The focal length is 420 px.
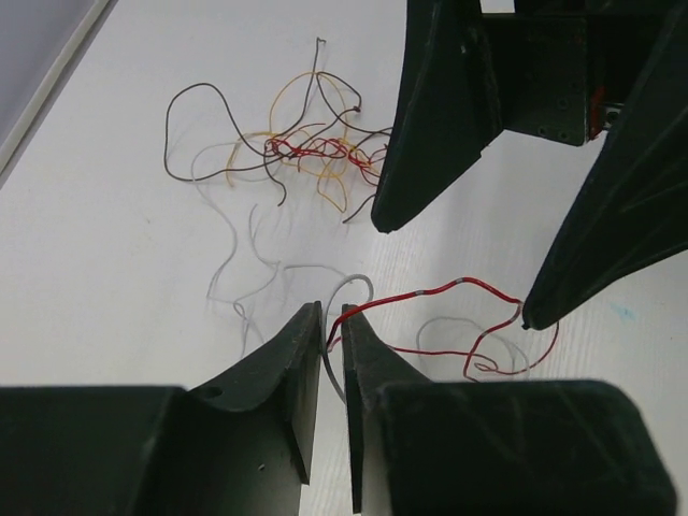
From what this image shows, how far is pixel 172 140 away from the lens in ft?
1.457

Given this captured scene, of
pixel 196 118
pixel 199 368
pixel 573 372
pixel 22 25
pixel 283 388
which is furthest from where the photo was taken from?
pixel 22 25

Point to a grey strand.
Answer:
(358, 276)

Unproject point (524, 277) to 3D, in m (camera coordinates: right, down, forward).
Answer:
(0.142, 0.011, 0.335)

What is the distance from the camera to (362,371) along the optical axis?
85mm

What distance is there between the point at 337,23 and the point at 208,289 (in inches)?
12.93

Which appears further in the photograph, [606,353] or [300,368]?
[606,353]

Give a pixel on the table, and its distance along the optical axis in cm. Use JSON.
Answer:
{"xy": [98, 356], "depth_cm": 36.6}

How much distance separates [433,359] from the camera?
32.4 cm

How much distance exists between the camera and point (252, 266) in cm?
37.6

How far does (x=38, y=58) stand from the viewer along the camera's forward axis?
511 millimetres

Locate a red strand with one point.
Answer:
(452, 284)

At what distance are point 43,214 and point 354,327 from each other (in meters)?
0.456

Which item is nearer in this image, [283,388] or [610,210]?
[283,388]

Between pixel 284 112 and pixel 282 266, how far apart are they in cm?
17.1

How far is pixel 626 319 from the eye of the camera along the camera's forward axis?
31.2 centimetres

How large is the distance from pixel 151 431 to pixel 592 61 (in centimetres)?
16.6

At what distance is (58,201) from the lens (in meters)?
0.437

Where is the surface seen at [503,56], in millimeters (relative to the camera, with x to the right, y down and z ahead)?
(60, -80, 161)

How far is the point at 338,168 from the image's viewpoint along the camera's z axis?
0.400 m
